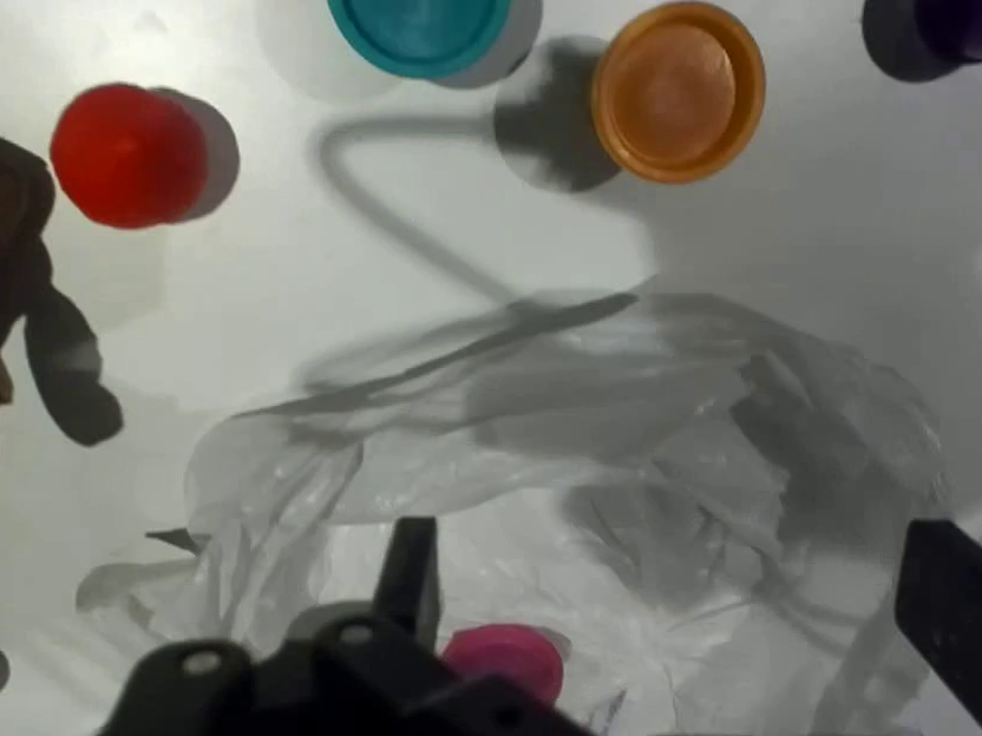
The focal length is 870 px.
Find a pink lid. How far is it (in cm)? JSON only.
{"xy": [491, 650], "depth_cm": 37.1}
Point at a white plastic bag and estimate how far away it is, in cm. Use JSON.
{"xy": [665, 458], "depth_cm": 33.7}
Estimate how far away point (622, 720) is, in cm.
40.2
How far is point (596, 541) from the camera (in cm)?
36.3
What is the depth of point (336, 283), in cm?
31.5
